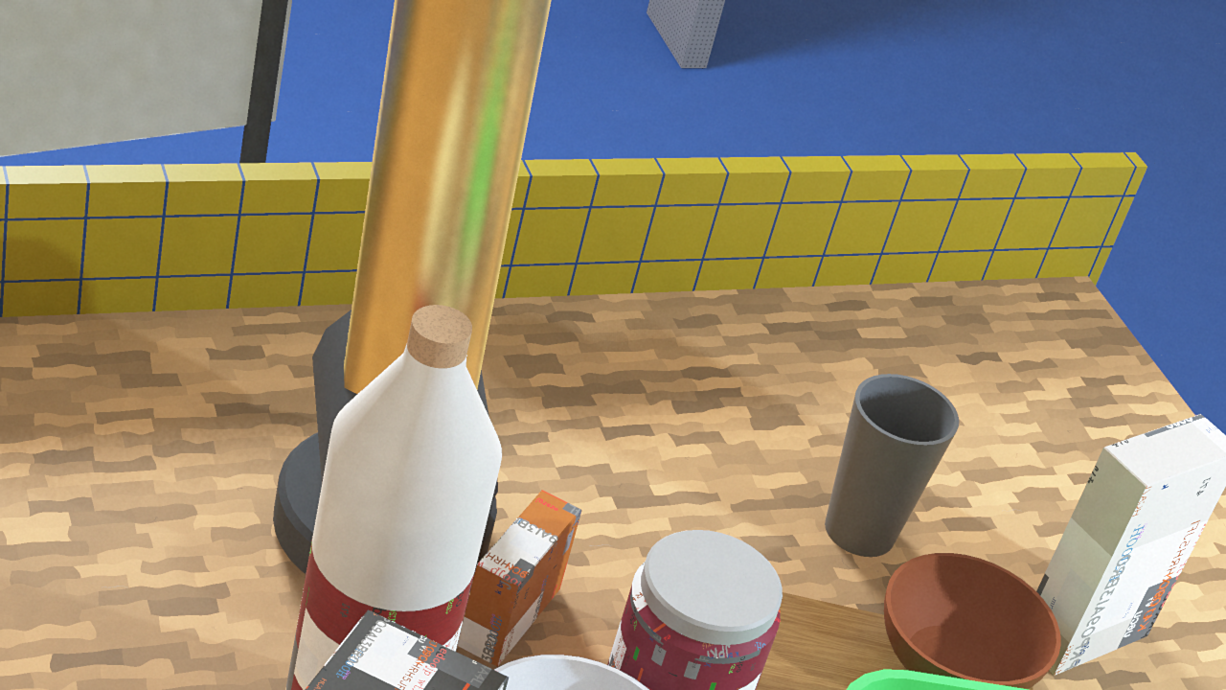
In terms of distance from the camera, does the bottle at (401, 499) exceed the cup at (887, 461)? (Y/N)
N

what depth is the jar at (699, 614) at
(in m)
1.24 m

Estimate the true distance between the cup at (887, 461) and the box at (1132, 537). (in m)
0.16 m

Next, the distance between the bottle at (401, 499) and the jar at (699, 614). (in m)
0.24 m

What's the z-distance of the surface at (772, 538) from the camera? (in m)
1.47 m

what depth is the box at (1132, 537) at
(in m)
1.35 m

